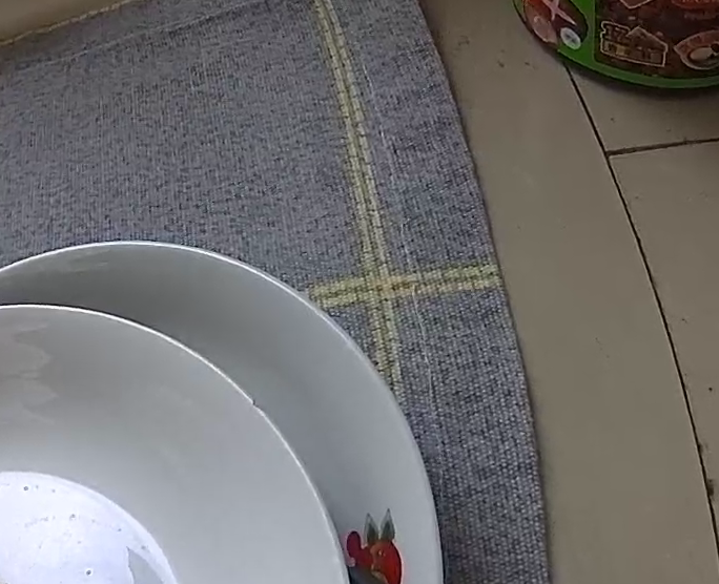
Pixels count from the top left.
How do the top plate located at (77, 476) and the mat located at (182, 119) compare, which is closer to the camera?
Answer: The top plate.
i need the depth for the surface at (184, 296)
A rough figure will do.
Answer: 172 millimetres.
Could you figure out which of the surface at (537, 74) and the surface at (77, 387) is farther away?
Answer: The surface at (537, 74).
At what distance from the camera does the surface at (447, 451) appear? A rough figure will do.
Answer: 189 millimetres.
